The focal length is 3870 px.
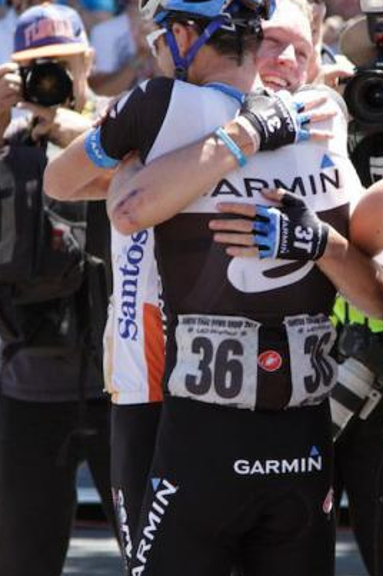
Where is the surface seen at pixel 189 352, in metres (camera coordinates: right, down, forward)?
(0.00, 0.14, 8.26)

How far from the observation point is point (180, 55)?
8.44 metres

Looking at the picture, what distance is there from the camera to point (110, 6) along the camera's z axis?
2229 centimetres

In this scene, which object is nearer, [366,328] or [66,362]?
[366,328]

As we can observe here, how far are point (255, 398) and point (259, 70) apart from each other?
1.56m

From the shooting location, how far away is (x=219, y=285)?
821cm

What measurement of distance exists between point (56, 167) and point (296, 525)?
3.28 ft

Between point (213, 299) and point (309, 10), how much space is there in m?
2.01

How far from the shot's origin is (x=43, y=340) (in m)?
11.8

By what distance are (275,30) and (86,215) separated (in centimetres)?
194

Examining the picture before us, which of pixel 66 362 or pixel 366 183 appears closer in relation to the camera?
pixel 366 183

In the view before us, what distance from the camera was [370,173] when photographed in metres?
9.98

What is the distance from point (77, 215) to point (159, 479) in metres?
3.50

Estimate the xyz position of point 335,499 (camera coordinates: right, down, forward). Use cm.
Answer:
(37, 55, 996)

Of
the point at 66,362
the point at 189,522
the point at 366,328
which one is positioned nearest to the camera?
the point at 189,522

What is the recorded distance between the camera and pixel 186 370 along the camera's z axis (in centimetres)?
825

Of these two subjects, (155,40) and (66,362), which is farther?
(66,362)

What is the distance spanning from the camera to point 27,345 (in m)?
11.8

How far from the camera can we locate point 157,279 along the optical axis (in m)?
9.25

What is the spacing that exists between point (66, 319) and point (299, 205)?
11.7 feet

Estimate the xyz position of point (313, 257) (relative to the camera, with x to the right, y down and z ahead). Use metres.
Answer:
(0.26, -0.06, 8.20)

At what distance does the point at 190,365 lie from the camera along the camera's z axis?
824 cm

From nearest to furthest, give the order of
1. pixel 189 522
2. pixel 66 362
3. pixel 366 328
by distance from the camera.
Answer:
pixel 189 522 → pixel 366 328 → pixel 66 362
